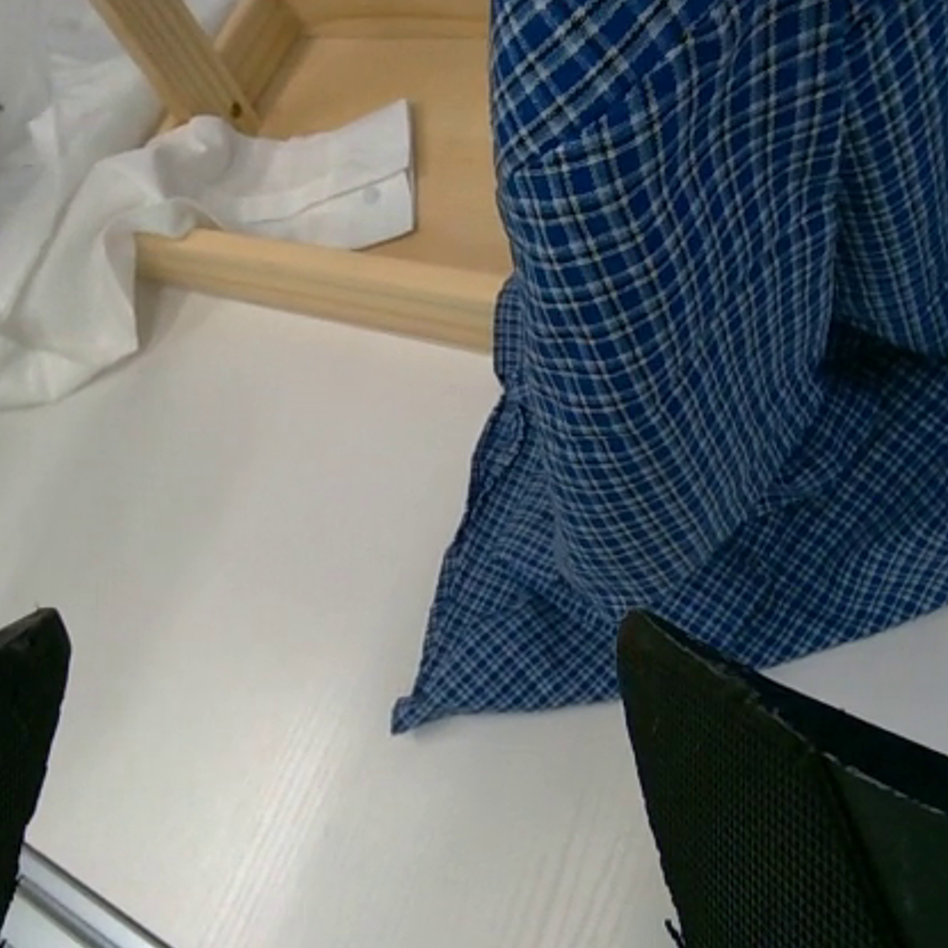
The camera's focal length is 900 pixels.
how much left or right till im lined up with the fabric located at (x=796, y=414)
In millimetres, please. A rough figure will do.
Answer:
Right by 127 millimeters.
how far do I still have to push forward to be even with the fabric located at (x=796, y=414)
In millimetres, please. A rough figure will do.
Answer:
100 millimeters.
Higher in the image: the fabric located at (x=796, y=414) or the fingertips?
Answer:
The fabric located at (x=796, y=414).
